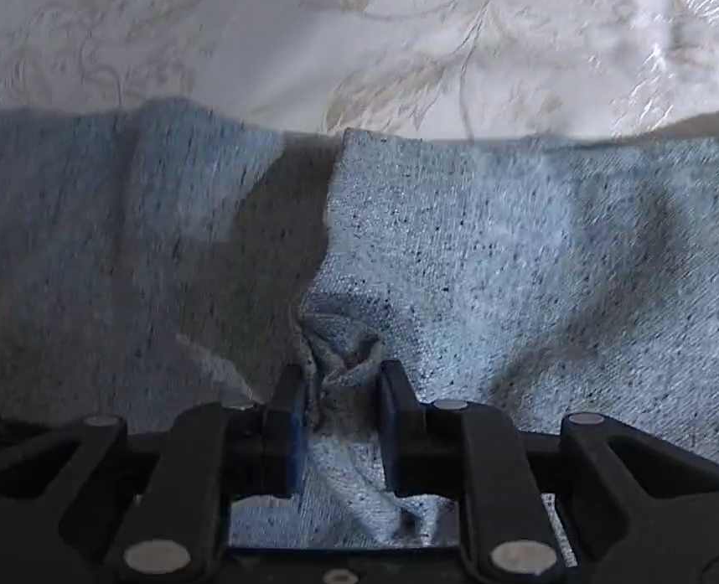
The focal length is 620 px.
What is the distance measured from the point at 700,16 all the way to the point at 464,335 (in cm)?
23.5

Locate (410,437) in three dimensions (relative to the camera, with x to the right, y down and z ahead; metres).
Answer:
(0.008, 0.024, 0.101)

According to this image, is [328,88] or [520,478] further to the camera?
[328,88]

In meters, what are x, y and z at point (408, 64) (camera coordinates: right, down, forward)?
(0.025, -0.113, 0.297)

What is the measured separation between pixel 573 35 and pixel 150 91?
241 millimetres

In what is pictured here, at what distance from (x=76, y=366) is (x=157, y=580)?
18.0 cm

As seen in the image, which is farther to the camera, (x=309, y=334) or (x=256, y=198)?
(x=256, y=198)

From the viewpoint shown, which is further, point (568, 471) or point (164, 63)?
point (164, 63)

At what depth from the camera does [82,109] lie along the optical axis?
0.354 m

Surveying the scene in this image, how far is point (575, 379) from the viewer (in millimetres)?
171

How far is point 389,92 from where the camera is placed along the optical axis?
0.289 meters

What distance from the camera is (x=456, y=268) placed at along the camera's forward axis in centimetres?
17.5

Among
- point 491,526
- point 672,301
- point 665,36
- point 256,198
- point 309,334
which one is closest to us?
point 491,526

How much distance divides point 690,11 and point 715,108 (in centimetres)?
7.3

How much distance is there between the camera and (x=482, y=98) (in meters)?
0.273

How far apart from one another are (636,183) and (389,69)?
0.149 meters

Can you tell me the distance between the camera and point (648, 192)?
0.634ft

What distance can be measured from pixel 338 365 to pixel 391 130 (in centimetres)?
15.7

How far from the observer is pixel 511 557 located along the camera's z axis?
0.060 metres

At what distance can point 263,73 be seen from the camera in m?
0.321

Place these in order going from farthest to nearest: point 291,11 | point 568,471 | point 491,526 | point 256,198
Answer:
point 291,11, point 256,198, point 568,471, point 491,526

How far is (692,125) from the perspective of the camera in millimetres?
238

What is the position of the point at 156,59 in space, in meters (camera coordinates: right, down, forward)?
(-0.128, -0.144, 0.358)
